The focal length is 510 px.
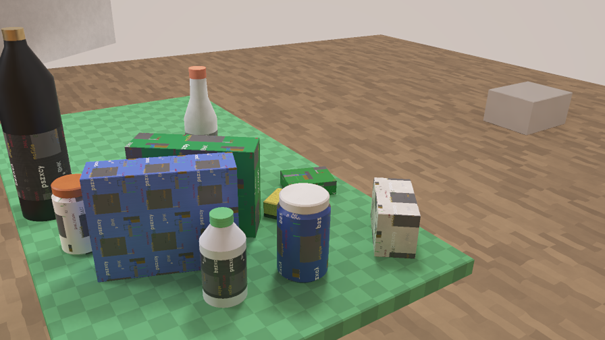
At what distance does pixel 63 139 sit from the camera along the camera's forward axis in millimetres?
845

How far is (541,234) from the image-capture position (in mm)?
2164

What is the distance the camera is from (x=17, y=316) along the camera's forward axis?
5.356ft

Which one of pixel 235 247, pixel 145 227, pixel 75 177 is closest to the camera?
pixel 235 247

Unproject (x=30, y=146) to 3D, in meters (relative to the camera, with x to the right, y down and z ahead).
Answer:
(-0.430, -0.037, 0.799)

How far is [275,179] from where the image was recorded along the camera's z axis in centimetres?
102.1

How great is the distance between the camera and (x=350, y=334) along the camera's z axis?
1590mm

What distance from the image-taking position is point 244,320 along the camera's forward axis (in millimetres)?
643

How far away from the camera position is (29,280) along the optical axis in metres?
1.80

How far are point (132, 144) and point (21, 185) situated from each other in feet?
0.70

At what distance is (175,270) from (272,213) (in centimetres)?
20.8

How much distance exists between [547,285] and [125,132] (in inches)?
60.72

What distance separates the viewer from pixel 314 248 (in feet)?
2.26

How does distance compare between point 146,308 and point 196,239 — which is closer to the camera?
point 146,308

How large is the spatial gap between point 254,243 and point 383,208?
211 mm

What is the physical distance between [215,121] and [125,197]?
30.6cm

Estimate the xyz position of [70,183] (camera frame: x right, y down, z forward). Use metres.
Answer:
(-0.337, 0.019, 0.735)

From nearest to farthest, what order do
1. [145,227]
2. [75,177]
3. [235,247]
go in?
[235,247] < [145,227] < [75,177]

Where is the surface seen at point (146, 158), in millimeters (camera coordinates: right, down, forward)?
(-216, -15, 704)

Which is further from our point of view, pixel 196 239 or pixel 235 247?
pixel 196 239

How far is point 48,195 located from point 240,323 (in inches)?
16.73

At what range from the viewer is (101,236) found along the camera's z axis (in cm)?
67.9
